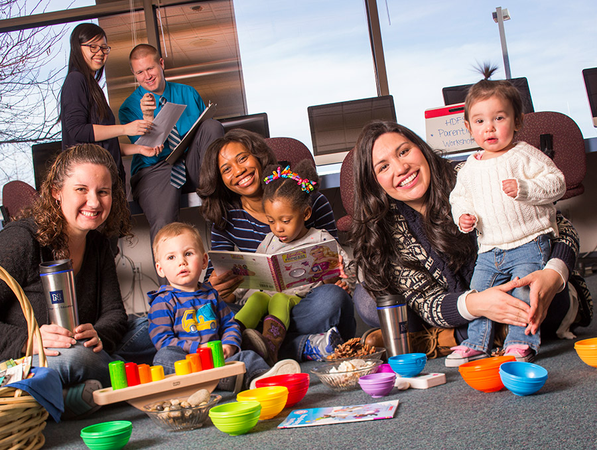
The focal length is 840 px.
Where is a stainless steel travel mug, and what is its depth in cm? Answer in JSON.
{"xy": [60, 293], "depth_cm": 213.6}
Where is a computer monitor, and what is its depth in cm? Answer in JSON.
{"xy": [463, 91], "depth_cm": 415.8}
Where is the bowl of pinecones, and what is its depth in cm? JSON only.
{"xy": [355, 351], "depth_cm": 235.2}
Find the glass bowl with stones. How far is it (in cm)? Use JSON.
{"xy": [182, 411], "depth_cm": 195.1}
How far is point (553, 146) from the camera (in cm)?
355.4
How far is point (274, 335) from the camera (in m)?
2.54
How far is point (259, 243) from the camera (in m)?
2.85
